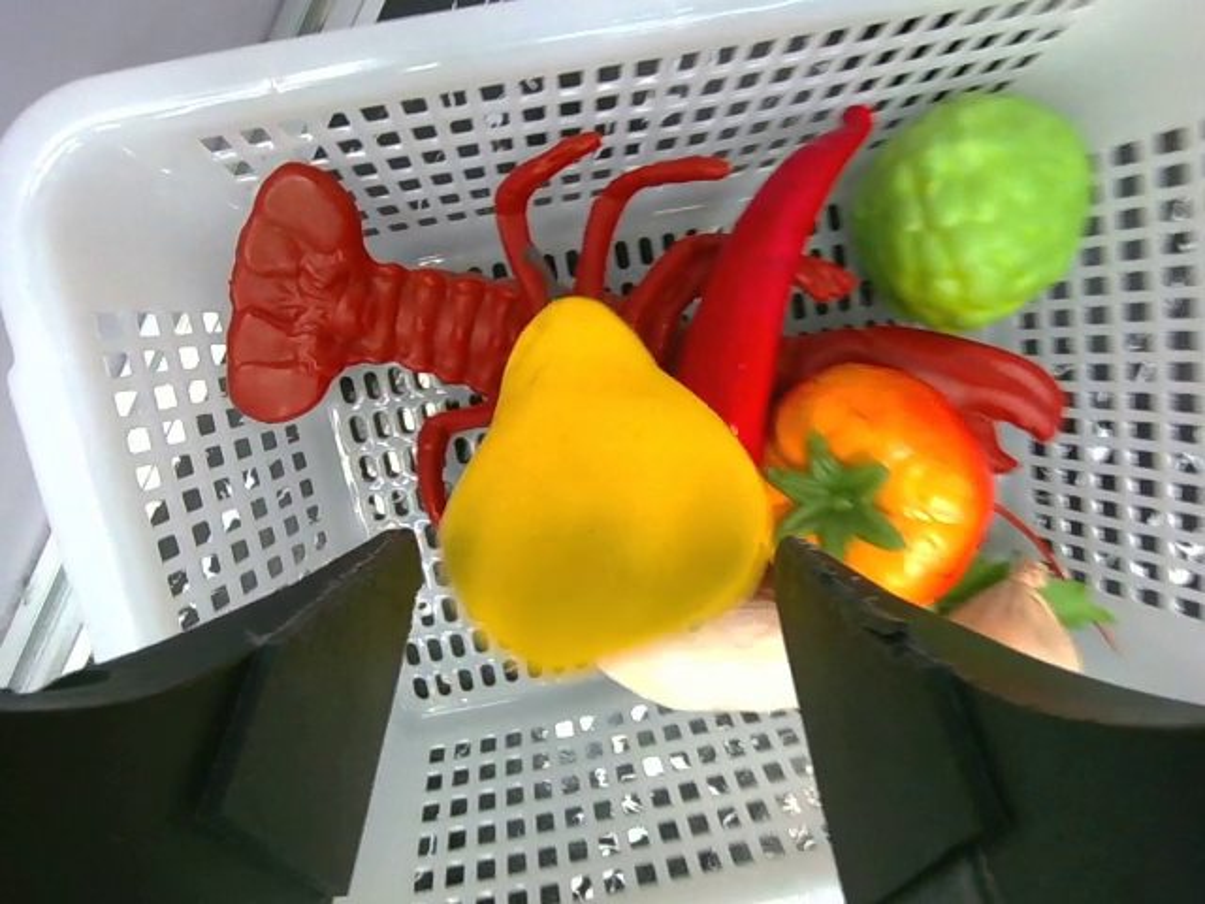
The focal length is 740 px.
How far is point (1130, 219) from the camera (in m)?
0.240
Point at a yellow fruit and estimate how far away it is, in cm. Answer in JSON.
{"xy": [603, 500], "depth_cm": 15.8}
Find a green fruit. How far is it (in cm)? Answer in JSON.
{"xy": [970, 208], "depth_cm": 21.9}
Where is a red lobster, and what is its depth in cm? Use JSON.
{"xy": [358, 311], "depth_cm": 22.8}
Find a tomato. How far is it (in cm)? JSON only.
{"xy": [885, 471], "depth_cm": 20.8}
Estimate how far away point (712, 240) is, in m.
0.239
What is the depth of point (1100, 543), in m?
0.276
